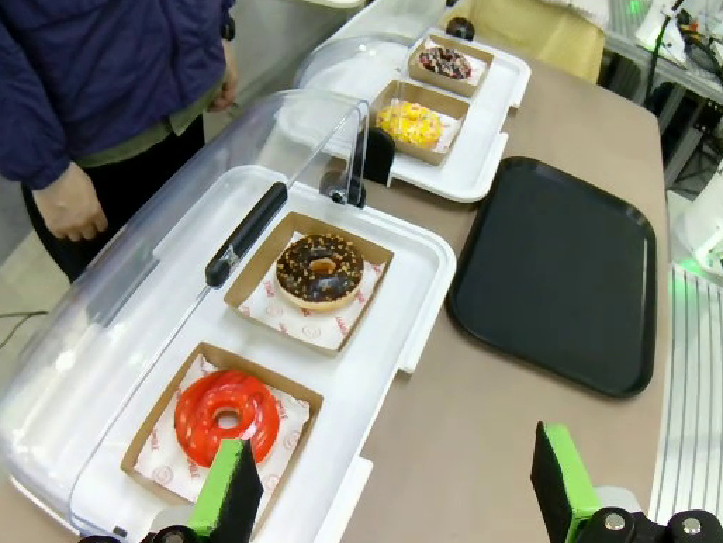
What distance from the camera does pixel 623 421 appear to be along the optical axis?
0.492 meters

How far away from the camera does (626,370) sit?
1.736 ft

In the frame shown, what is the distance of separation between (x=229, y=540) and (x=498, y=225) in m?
0.592

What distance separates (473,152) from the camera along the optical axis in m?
0.716

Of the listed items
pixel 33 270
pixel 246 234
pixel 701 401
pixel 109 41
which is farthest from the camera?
pixel 33 270

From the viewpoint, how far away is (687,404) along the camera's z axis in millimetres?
674

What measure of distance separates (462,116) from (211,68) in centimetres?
38.3

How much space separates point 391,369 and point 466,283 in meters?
0.152

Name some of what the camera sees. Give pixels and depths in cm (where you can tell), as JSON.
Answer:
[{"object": "red donut", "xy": [227, 417], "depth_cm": 42.2}, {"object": "black tray", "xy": [556, 273], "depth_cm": 60.7}, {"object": "pale crumbs", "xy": [321, 266], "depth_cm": 53.8}, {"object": "clear lid", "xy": [189, 241]}]

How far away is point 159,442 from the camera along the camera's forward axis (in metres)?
0.411

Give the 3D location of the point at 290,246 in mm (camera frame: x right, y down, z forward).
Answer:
(-77, -27, 549)

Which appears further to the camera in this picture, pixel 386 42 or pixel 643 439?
pixel 386 42

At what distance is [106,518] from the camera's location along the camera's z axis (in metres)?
0.365

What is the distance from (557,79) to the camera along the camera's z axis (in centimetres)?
95.3

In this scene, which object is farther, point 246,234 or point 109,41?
point 109,41

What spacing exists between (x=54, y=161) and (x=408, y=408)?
0.453m

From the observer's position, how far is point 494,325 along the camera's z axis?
21.50 inches

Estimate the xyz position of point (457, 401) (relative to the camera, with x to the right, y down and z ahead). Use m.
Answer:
(0.096, 0.129, 0.488)
